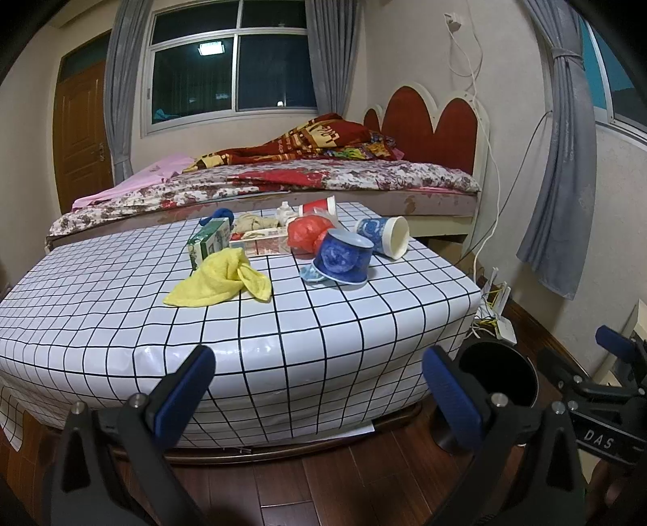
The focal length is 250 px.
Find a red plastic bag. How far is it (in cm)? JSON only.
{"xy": [304, 231], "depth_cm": 39.9}
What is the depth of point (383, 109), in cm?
162.8
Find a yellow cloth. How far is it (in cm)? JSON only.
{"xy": [225, 271], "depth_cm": 32.3}
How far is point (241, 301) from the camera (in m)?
0.322
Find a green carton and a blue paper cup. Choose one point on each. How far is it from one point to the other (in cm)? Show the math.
Green carton: at (212, 238), depth ~ 40.3 cm
Blue paper cup: at (342, 260), depth ~ 32.1 cm
Difference in the image plane ~ 22.0 cm
Depth difference = 40.3 - 32.1 = 8.2 cm
Distance = sqrt(difference in the image plane**2 + depth difference**2) = sqrt(22.0**2 + 8.2**2) = 23.5 cm
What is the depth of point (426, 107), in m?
1.151
